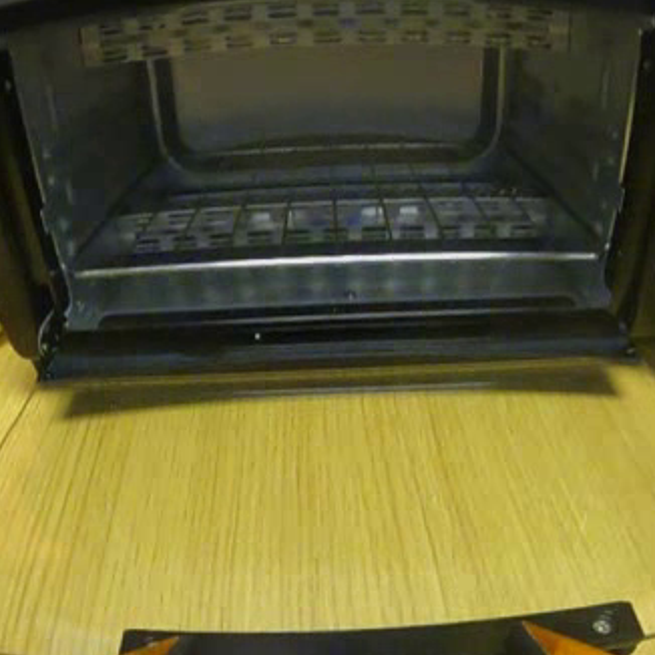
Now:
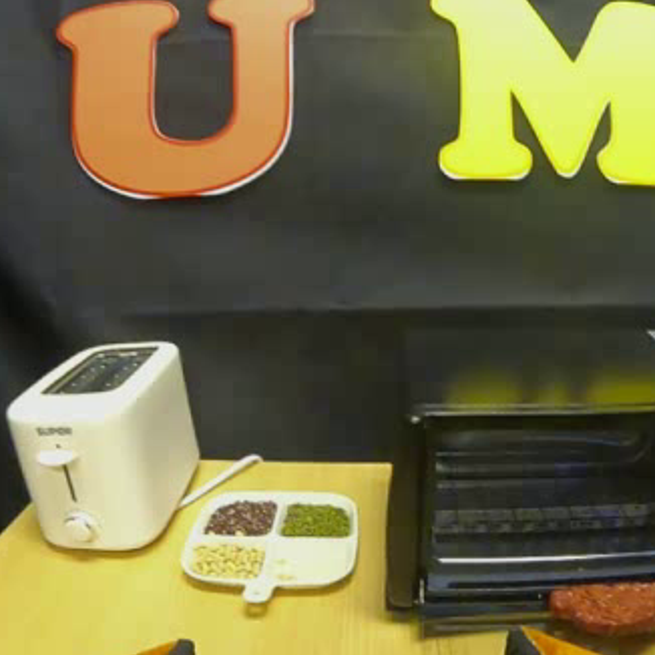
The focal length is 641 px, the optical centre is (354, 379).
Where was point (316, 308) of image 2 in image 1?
hidden
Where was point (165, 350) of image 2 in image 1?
out of view
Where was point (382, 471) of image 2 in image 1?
hidden
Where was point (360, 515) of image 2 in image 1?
hidden
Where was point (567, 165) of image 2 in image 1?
out of view
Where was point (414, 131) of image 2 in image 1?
out of view
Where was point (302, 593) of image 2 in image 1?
out of view
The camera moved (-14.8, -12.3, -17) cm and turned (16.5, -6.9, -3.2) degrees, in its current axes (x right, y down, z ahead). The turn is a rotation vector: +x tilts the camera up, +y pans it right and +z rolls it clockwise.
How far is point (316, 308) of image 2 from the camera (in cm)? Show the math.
In image 1: hidden, so can't triangulate
Depth by eye ≈ 71.4 cm
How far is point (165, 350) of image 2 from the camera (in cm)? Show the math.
In image 1: out of view, so can't triangulate
Depth by eye ≈ 62.1 cm
